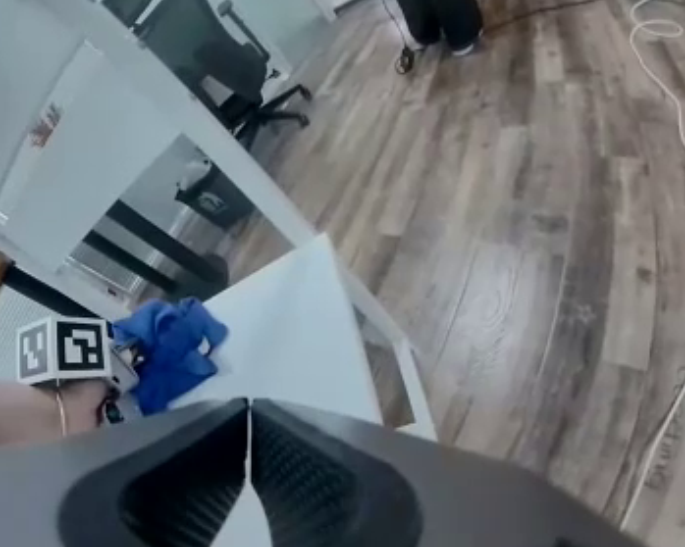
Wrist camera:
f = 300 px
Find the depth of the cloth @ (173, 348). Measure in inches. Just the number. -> 13.4
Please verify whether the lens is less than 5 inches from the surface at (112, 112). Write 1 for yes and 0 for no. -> 0
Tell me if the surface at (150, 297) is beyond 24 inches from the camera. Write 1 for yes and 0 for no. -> 1
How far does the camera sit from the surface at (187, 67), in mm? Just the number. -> 984
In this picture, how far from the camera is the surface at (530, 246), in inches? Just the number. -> 25.9
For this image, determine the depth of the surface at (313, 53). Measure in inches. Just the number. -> 82.8
